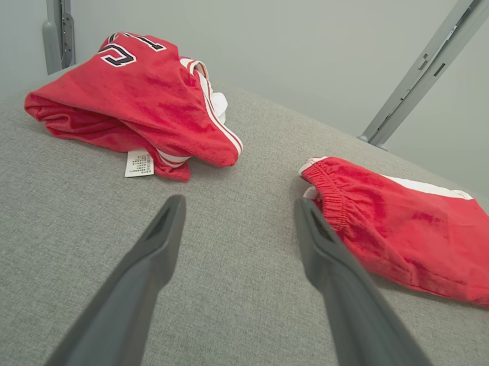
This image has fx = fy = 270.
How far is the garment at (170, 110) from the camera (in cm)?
24.7
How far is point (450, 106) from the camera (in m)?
0.744
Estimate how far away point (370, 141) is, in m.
0.866
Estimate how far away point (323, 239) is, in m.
0.085
